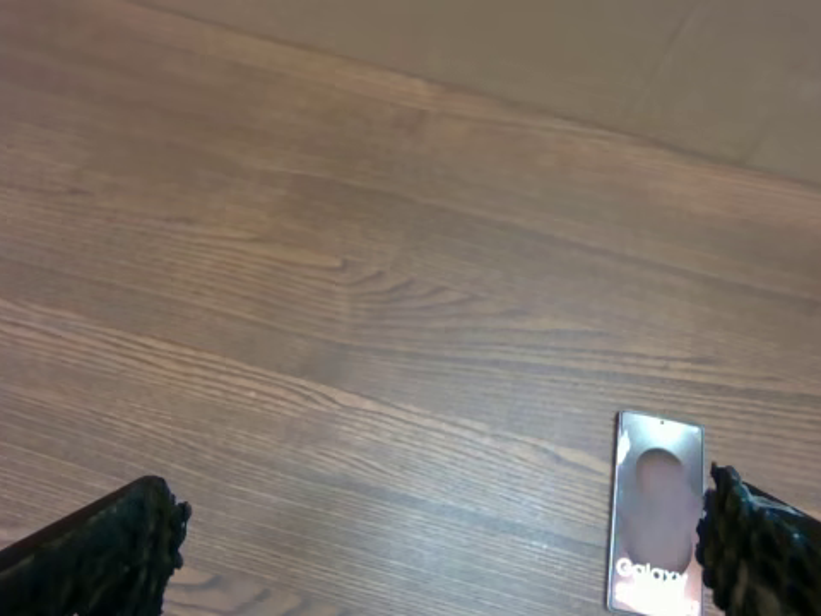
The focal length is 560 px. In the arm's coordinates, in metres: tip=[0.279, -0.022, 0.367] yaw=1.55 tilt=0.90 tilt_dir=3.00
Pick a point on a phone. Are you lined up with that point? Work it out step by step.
Phone: pixel (655, 572)
Where the gripper would land if it went straight down: (368, 551)
Gap right in the image ≈ 0.236 m
Gap up in the image ≈ -0.013 m
Image right, in the arm's axes = (cos(yaw), sin(yaw)) = (cos(1.55), sin(1.55)) = (0.021, 1.000)
Image up, in the arm's axes = (-sin(yaw), cos(yaw)) = (-1.000, 0.021)
Move = gap right * image right + gap up * image up = 0.236 * (0.021, 1.000) + (-0.013) * (-1.000, 0.021) = (0.018, 0.236) m
New position = tip + move = (0.279, -0.022) + (0.018, 0.236) = (0.297, 0.214) m
Length of the move = sqrt(0.018^2 + 0.236^2) = 0.237 m
Lined up (within 0.02 m)? 0.237 >= 0.02, so no
